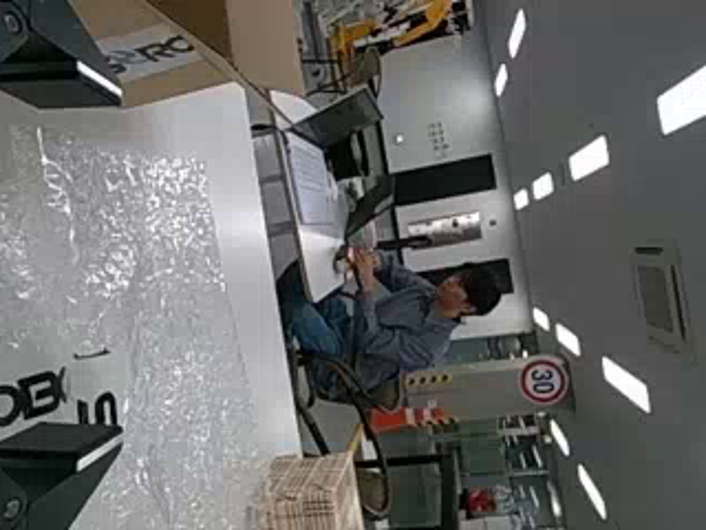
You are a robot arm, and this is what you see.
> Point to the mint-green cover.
I don't see the mint-green cover anywhere in the frame.
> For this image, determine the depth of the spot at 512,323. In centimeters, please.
779 centimetres
